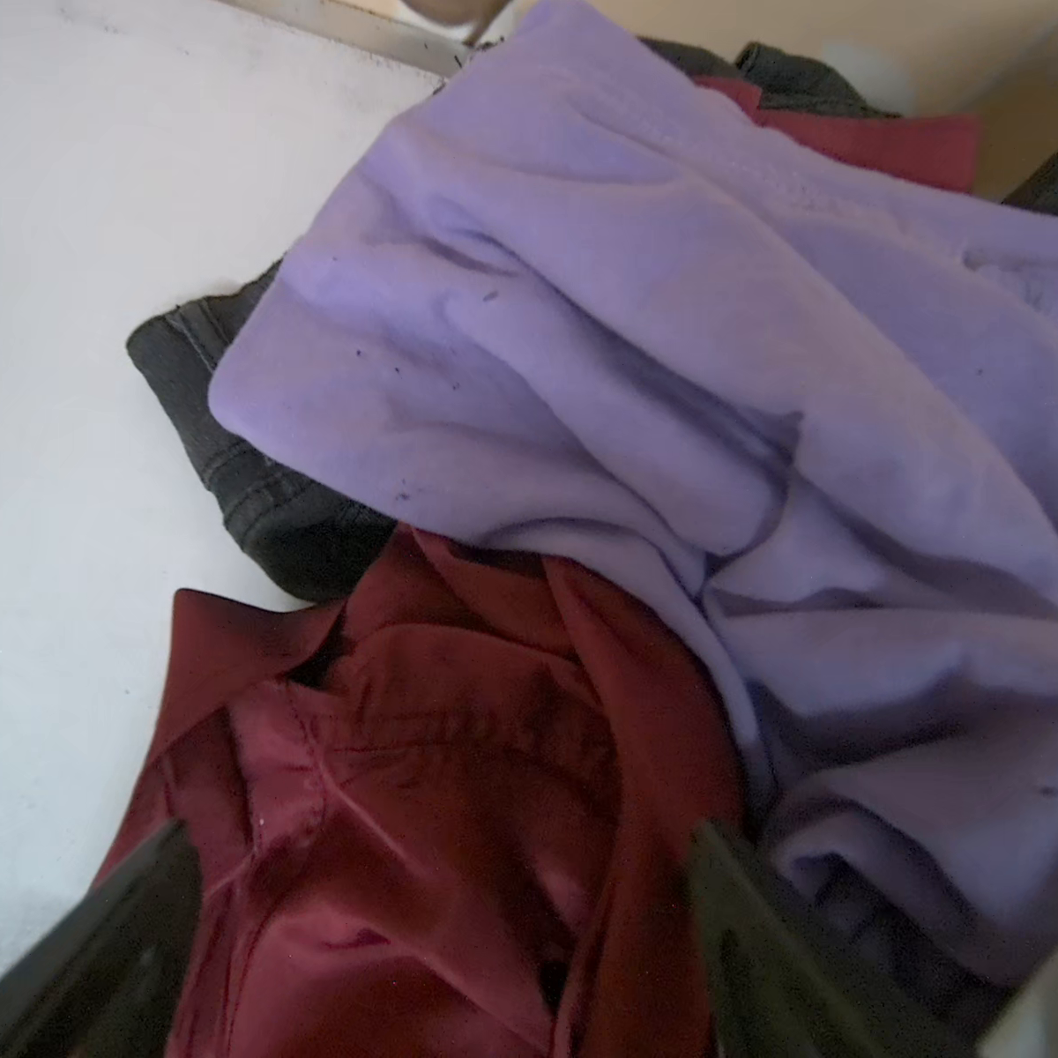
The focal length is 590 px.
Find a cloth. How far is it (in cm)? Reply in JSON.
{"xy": [364, 802], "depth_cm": 12.6}
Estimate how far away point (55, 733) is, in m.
0.19
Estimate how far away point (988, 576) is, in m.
0.11
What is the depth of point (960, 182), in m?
0.16
